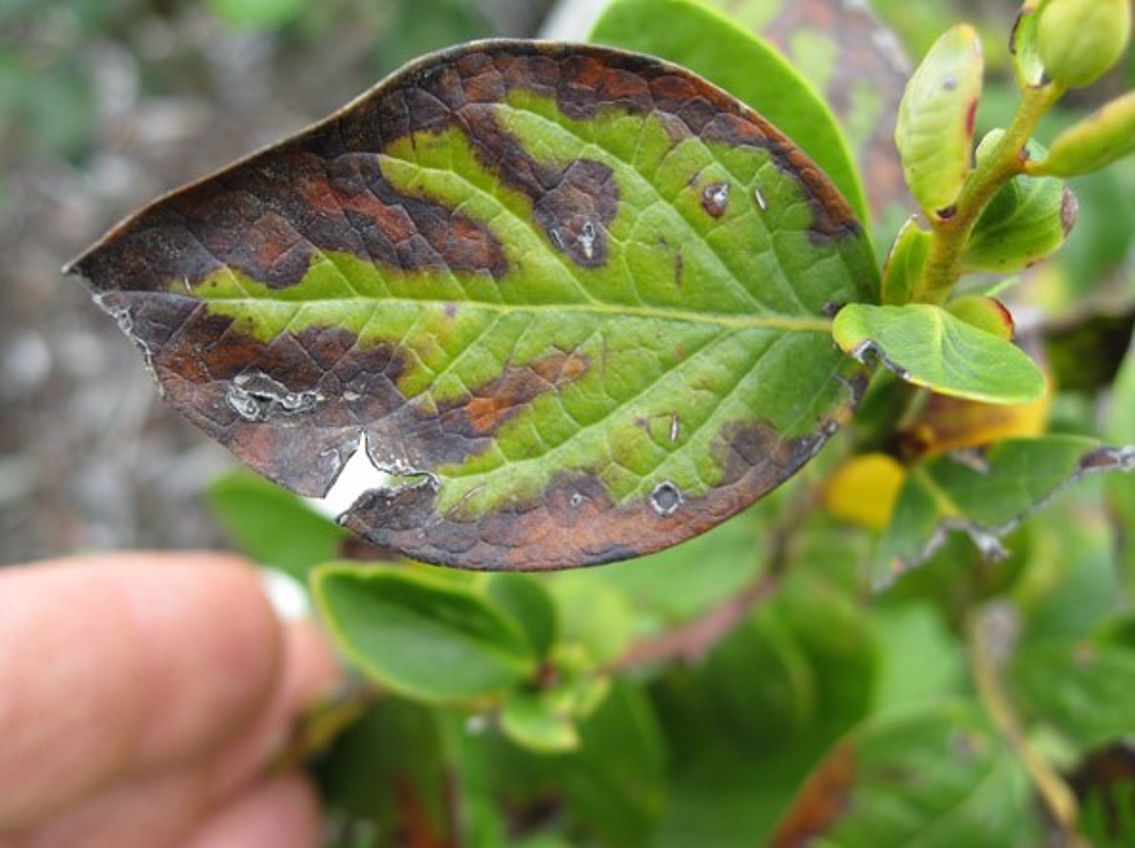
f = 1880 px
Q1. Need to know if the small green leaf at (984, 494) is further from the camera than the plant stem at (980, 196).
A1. Yes

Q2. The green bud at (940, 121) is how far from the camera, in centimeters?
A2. 12.5 centimeters

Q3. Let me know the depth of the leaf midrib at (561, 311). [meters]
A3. 0.135 meters

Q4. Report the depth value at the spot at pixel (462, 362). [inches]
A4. 5.2 inches

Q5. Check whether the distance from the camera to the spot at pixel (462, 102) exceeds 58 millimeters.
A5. Yes

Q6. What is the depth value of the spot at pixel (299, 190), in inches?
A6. 5.1 inches

